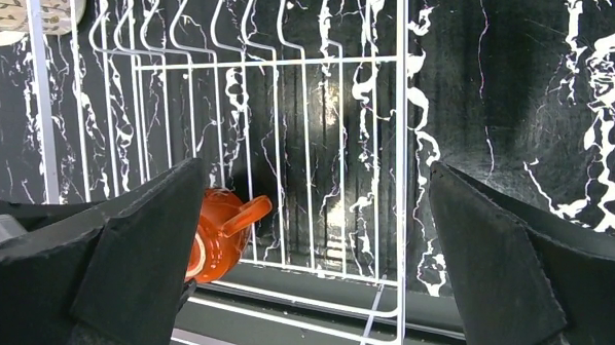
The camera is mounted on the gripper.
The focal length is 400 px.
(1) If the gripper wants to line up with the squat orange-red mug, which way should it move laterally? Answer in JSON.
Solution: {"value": "left"}
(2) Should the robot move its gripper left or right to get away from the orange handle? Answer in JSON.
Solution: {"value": "right"}
